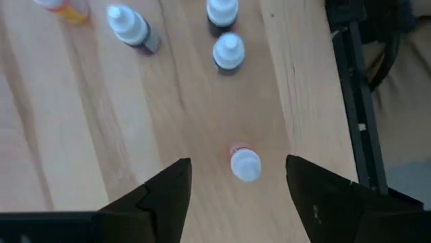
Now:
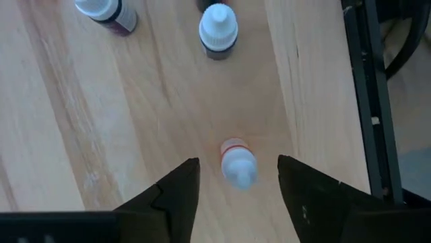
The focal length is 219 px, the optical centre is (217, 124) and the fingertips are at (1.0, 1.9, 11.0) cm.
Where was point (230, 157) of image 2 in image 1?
[238, 156]
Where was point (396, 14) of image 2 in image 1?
[374, 38]
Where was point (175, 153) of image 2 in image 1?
[189, 154]
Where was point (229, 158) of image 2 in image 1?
[238, 157]
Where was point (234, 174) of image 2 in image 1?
[242, 172]
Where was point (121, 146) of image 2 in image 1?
[143, 150]
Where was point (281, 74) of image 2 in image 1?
[280, 89]
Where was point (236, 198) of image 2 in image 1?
[243, 193]
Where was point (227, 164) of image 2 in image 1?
[236, 163]
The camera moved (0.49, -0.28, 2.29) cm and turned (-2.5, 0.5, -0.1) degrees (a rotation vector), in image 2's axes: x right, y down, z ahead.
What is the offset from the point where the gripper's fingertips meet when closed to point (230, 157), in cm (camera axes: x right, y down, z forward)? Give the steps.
Match in image 1: (238, 156)
Lens distortion: small
Corrected for the turn = (238, 156) rotated by (2.5, -0.5, 0.1) degrees = (236, 146)
Disparity in y = 146 - 157 = -11 px
Pixels from centre = 146 - 124 = 22 px
Depth = (focal length * move down - pixels from centre * move ahead) / disparity = (219 * (-0.28) - 22 * 2.29) / (-11) = (-61.32 - 50.38) / (-11) = -111.7 / (-11) = 10.2 cm
Right of the camera = (x - centre x) * depth / focal length = (230 - 217) * 10.2 / 219 = 0.6 cm
Down from the camera = (y - centre y) * depth / focal length = (157 - 124) * 10.2 / 219 = 1.5 cm
From the fingertips = (right, down, depth) - fingertips = (0.6, 1.5, 10.2) - (1.0, 1.9, 11.0) = (-0.4, -0.4, -0.8) cm
Is that point where the fingertips would close? yes
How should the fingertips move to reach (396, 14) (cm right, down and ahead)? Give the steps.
Match in image 1: (374, 38)
Lens distortion: small
Corrected for the turn = (374, 38) rotated by (2.5, -0.5, 0.1) degrees = (374, 28)
Disparity in x = 374 - 396 = -22 px
Pixels from centre = 374 - 217 = 157 px
Depth = (focal length * move right - pixels from centre * move ahead) / disparity = (219 * 0.49 - 157 * 2.29) / (-22) = (107.31 - 359.53) / (-22) = -252.22 / (-22) = 11.5 cm
Right of the camera = (x - centre x) * depth / focal length = (396 - 217) * 11.5 / 219 = 9.4 cm
Down from the camera = (y - centre y) * depth / focal length = (14 - 124) * 11.5 / 219 = -5.8 cm
From the fingertips = (right, down, depth) - fingertips = (9.4, -5.8, 11.5) - (1.0, 1.9, 11.0) = (8.4, -7.7, 0.5) cm
Is that point where the fingertips would close? no
